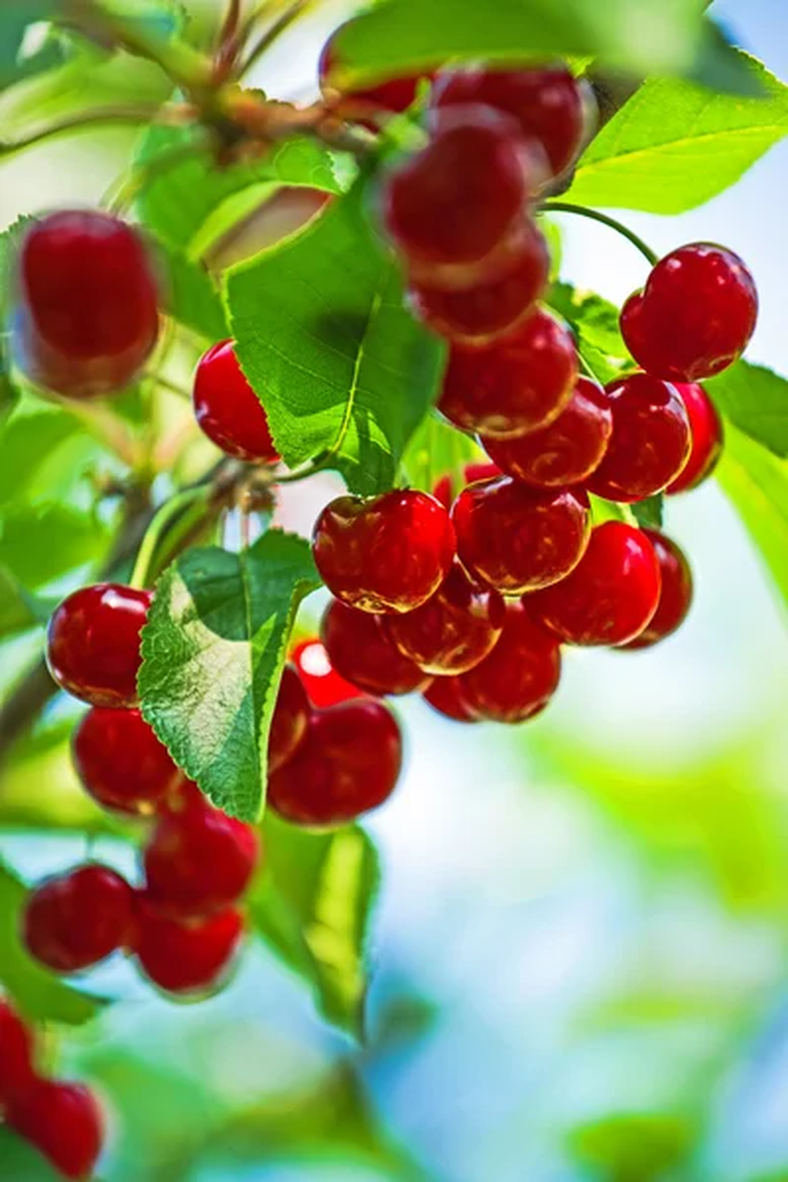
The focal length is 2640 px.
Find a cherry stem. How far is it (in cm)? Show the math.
Pixel: (605, 223)
Edges: (546, 201), (658, 257)
Size in pixels = √((658 - 546)² + (257 - 201)²) = 125 px
True size ≈ 2.0 cm
Depth = focal length · true size / size in pixels = 2640 · 2.0 / 125 = 42.2 cm
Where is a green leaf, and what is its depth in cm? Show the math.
Pixel: (333, 347)
Edges: (306, 229), (373, 493)
Size in pixels = √((373 - 306)² + (493 - 229)²) = 272 px
True size ≈ 4.0 cm
Depth = focal length · true size / size in pixels = 2640 · 4.0 / 272 = 38.8 cm
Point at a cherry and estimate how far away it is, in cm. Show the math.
Pixel: (85, 304)
Edges: (83, 209), (87, 396)
Size in pixels = √((87 - 83)² + (396 - 209)²) = 187 px
True size ≈ 2.3 cm
Depth = focal length · true size / size in pixels = 2640 · 2.3 / 187 = 32.5 cm
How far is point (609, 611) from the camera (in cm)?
42.6
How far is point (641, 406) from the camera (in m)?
0.406
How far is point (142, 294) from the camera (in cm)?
31.8
